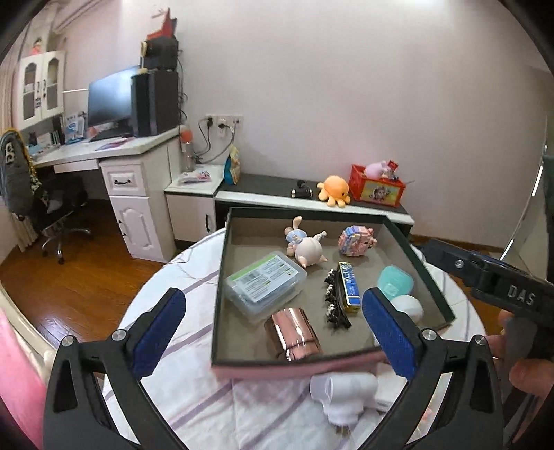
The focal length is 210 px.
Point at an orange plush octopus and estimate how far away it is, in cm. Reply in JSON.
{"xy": [334, 190], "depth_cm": 111.4}
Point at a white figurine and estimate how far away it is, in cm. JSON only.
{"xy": [410, 306], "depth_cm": 18.0}
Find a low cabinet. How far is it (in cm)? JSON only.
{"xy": [312, 203], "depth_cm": 112.7}
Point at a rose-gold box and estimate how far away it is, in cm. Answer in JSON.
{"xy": [294, 332], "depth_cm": 18.3}
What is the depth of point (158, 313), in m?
0.080
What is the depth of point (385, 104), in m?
1.052
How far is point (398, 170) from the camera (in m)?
1.293
